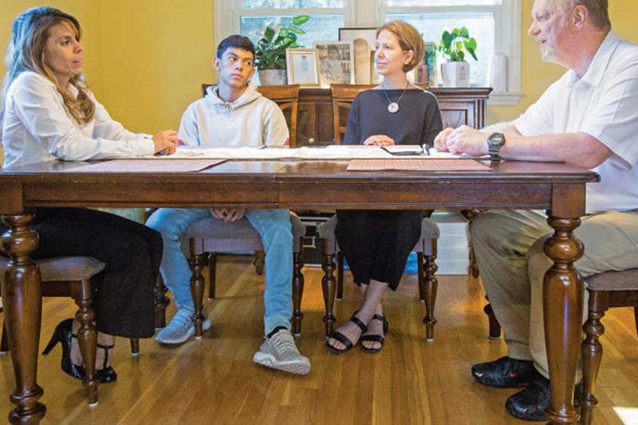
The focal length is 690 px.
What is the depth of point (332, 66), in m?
3.965
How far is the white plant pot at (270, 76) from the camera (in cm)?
392.4
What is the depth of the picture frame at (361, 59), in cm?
397.5
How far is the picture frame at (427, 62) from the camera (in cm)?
398.0
